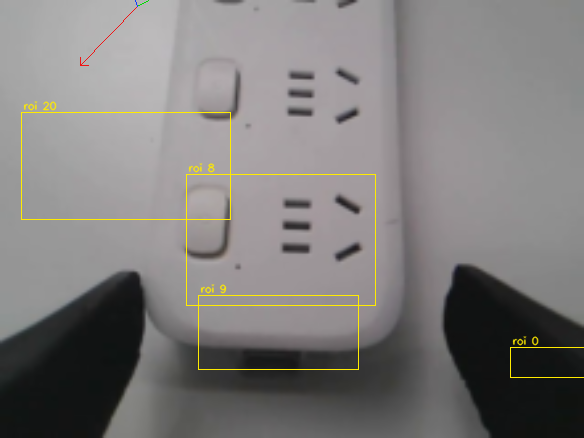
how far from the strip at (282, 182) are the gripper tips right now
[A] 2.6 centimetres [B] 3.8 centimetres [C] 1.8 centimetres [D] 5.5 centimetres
[B]
